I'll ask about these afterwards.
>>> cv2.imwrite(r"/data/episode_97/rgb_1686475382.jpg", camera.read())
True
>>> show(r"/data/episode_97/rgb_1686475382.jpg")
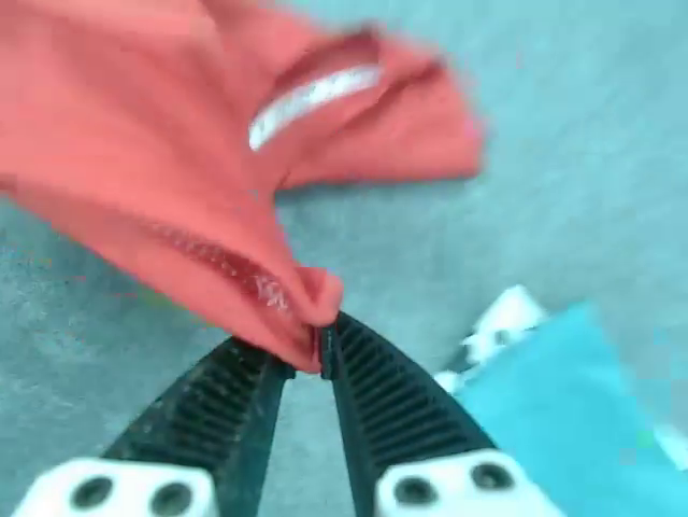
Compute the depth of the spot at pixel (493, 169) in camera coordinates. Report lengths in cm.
It's about 31.0 cm away.
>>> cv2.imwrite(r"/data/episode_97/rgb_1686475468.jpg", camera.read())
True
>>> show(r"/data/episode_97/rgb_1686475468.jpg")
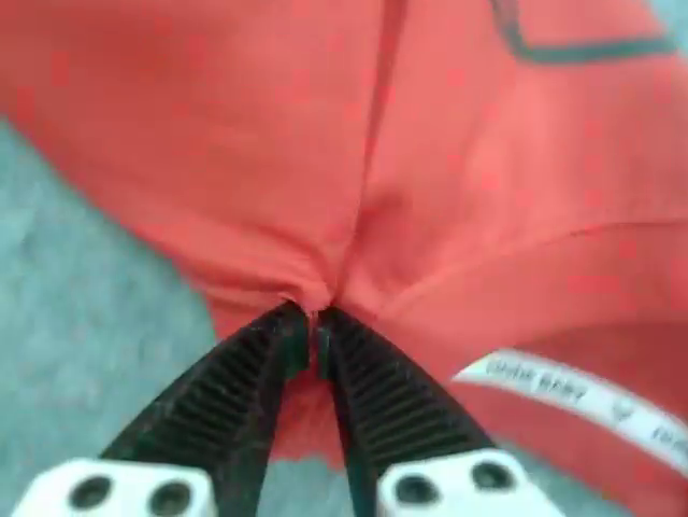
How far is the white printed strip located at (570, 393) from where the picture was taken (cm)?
I'd estimate 14.0 cm.
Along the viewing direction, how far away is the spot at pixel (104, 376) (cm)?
That's 14.2 cm.
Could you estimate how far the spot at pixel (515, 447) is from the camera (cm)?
14.5 cm or so.
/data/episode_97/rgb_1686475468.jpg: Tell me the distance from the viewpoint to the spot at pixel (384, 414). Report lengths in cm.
Maybe 9.2 cm.
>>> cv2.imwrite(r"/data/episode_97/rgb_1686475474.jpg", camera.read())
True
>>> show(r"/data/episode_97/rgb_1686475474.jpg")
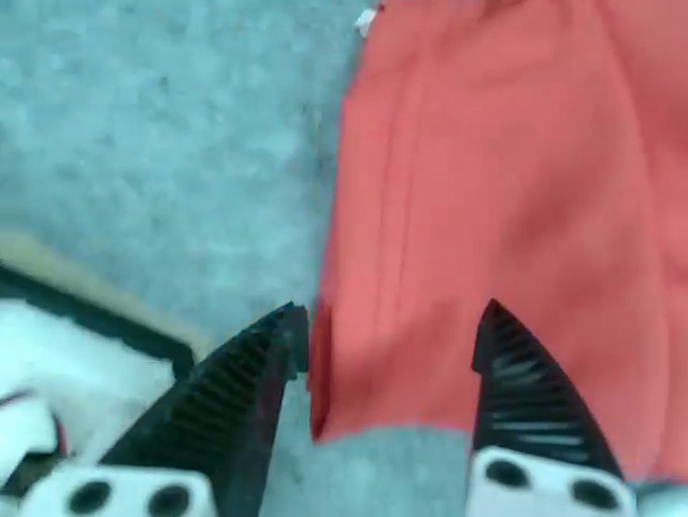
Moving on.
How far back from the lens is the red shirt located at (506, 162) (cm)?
Roughly 12.0 cm from the viewpoint.
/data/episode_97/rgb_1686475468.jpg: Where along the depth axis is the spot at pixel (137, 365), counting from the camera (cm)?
The depth is 14.2 cm.
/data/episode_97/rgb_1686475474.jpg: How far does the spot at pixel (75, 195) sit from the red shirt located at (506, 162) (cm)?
My estimate is 11.0 cm.
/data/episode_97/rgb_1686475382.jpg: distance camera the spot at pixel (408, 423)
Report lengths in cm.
That's 9.0 cm.
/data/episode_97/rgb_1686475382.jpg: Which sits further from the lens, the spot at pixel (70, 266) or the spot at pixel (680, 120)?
The more distant is the spot at pixel (680, 120).
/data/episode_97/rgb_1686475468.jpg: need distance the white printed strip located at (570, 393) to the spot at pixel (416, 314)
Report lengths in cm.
Close to 5.2 cm.
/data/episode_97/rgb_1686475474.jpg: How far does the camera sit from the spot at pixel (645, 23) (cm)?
Maybe 10.4 cm.
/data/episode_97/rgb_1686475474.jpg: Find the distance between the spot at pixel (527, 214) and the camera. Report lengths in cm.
Roughly 12.6 cm.
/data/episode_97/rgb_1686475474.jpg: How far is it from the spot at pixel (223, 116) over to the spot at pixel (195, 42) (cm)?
1.7 cm or so.
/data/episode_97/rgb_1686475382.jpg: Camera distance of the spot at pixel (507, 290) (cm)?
30.6 cm or so.
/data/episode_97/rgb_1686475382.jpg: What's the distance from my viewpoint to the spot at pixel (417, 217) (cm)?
30.3 cm.
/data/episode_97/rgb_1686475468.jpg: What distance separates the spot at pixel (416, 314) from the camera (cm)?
Depth: 13.1 cm.
